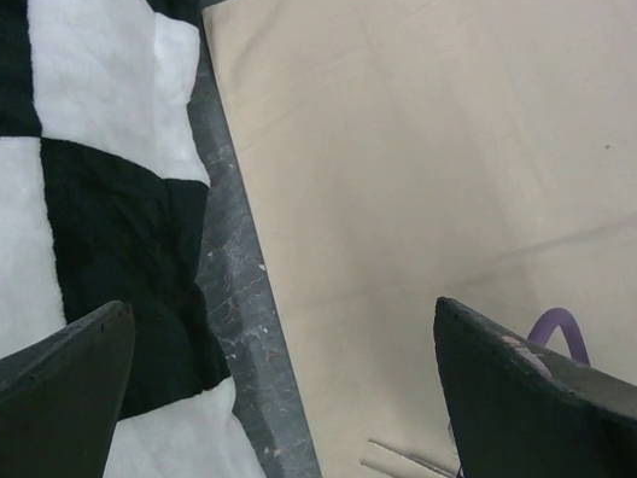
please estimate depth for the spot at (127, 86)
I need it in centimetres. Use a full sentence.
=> Seen from the camera, the spot at (127, 86) lies at a depth of 33.2 cm.
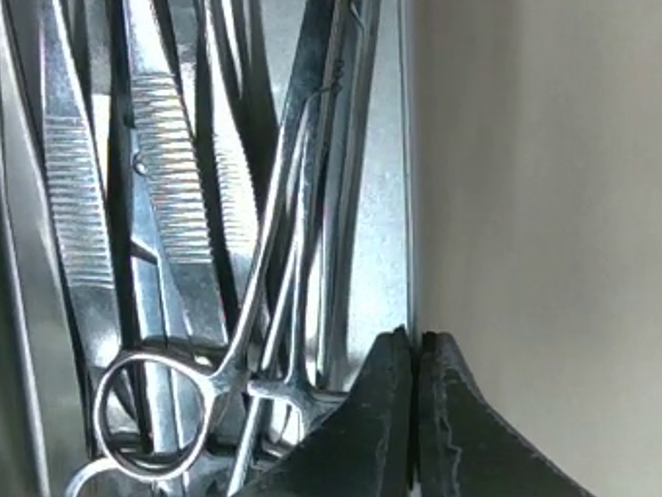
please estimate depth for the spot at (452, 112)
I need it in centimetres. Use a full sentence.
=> Seen from the camera, the spot at (452, 112) lies at a depth of 16.4 cm.
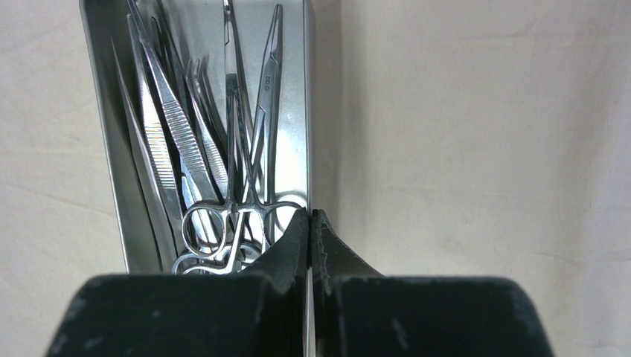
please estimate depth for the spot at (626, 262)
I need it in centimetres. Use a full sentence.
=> Seen from the camera, the spot at (626, 262) lies at a depth of 19.7 cm.
